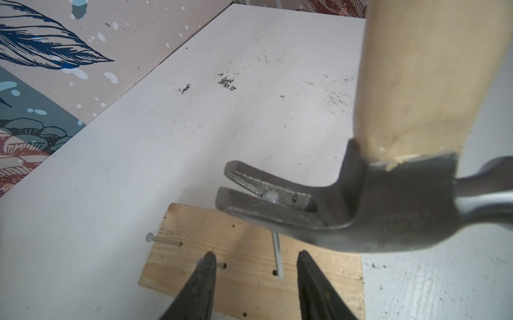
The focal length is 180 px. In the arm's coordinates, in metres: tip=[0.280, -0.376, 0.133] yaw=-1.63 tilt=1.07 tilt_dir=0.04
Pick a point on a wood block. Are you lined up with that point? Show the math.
Wood block: pixel (252, 294)
Spot straight below the gripper: (271, 269)
Error right in the picture ~ -0.018 m
Error up in the picture ~ -0.017 m
Picture right, in the arm's axes = (cos(yaw), sin(yaw)) = (cos(-1.63), sin(-1.63)) = (-0.059, -0.998)
Picture up, in the arm's axes = (-sin(yaw), cos(yaw)) = (0.998, -0.059)
Move = error right * picture right + error up * picture up = -0.018 * (-0.059, -0.998) + (-0.017) * (0.998, -0.059) = (-0.016, 0.019) m
New position = tip + move = (0.280, -0.376) + (-0.016, 0.019) = (0.264, -0.357) m
Length of the move = sqrt((-0.016)**2 + 0.019**2) = 0.025 m
Lined up (within 0.02 m)? 0.025 >= 0.02, so no
